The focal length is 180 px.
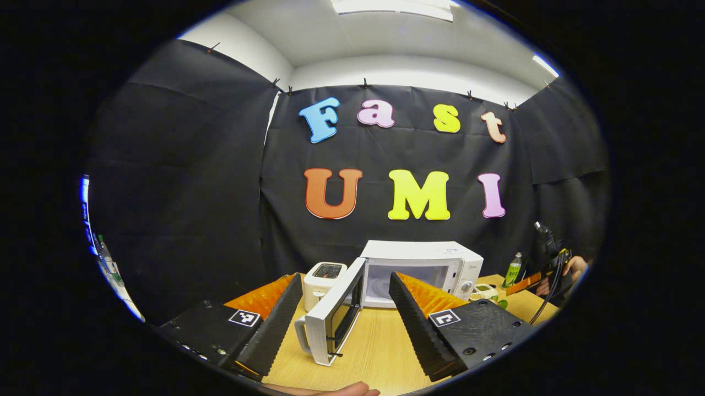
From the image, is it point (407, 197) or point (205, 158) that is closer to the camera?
point (205, 158)

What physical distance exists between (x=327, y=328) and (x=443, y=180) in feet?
3.008

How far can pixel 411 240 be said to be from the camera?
84.9 centimetres

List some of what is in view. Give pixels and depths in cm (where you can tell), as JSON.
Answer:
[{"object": "wooden table", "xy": [374, 346]}, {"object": "white toaster", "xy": [325, 278], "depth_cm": 49.1}, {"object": "white microwave", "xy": [424, 263], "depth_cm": 45.8}]

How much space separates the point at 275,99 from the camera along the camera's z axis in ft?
3.058

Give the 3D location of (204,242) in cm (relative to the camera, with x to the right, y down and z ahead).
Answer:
(-66.0, 21.2, 56.9)

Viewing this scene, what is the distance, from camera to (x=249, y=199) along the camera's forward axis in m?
0.806

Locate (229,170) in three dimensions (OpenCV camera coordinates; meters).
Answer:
(-0.587, -0.166, 0.698)

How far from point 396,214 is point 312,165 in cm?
53.7

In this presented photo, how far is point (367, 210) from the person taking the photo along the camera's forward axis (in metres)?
0.883

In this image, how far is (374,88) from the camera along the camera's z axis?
0.935 meters

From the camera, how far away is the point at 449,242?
668 mm

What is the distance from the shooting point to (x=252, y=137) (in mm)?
794

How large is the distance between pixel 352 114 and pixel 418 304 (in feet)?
3.537

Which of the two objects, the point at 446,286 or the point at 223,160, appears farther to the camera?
the point at 223,160

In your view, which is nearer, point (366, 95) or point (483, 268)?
point (483, 268)

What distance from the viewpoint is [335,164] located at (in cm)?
92.2

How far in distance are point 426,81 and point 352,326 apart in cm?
164.3
